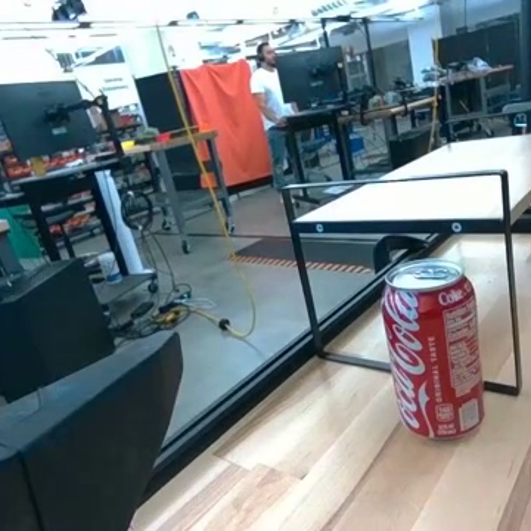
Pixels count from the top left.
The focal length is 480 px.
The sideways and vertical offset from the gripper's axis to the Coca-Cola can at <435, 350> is 6.7cm right and 10.2cm down.
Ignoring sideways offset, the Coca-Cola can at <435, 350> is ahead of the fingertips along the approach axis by 18.3cm.
